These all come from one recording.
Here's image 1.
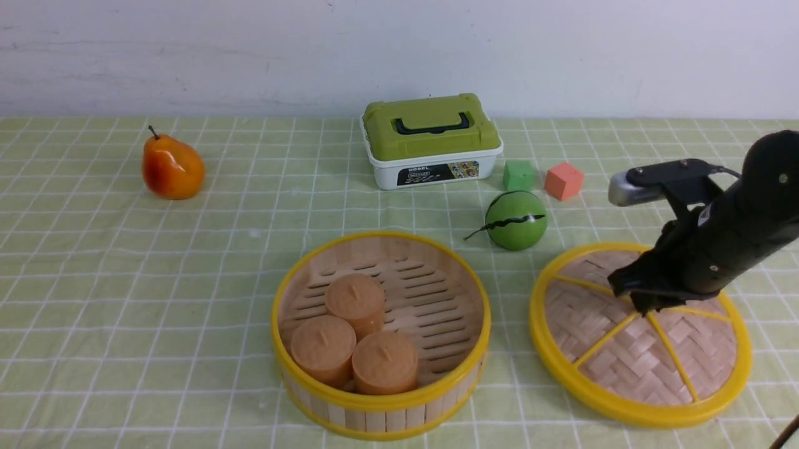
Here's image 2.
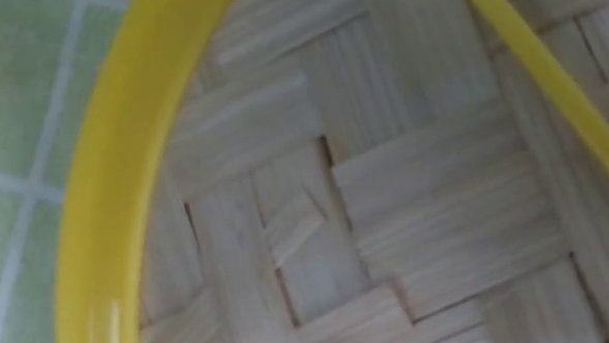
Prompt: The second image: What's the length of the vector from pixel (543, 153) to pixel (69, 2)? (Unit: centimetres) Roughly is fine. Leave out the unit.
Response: 10

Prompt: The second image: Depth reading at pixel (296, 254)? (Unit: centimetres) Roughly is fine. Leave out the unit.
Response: 17

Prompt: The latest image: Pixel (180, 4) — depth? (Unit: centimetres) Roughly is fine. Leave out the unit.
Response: 18

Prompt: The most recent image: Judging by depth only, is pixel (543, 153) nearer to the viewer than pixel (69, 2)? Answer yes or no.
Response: yes

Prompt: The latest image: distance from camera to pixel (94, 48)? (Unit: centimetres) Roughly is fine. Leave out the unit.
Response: 20

